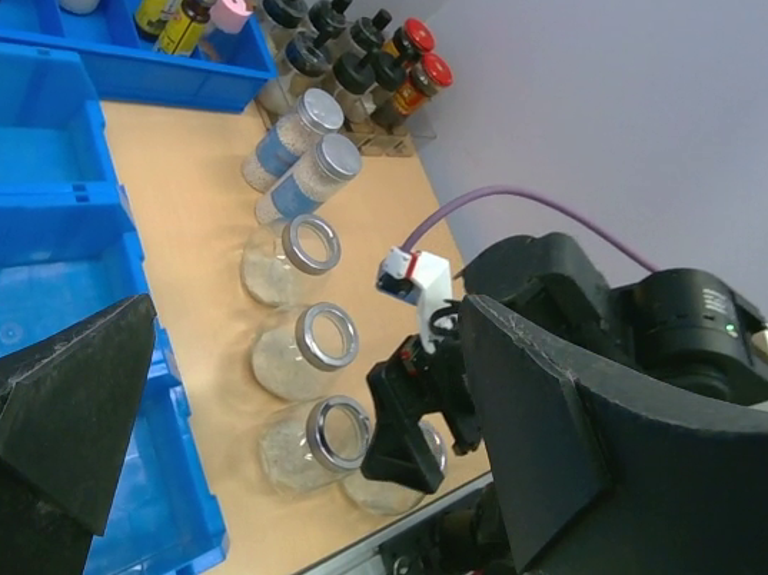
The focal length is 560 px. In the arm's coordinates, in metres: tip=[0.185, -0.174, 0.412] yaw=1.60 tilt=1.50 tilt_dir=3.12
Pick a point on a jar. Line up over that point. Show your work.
Jar: at (313, 444)
Going straight down, the gripper lands at: (16, 508)
Error right in the image ≈ 0.210 m
Error up in the image ≈ 0.060 m
Image right, in the arm's axes = (cos(yaw), sin(yaw)) = (cos(1.60), sin(1.60)) = (-0.029, 1.000)
Image up, in the arm's axes = (-sin(yaw), cos(yaw)) = (-1.000, -0.029)
Move = error right · image right + error up · image up = 0.210 · (-0.029, 1.000) + 0.060 · (-1.000, -0.029) = (-0.066, 0.208) m
Goal = tip + move = (0.185, -0.174) + (-0.066, 0.208) = (0.119, 0.034) m
Distance to move = √((-0.066)² + 0.208²) = 0.218 m
Lined up before moving (within 0.02 m)? 0.218 ≥ 0.02, so no
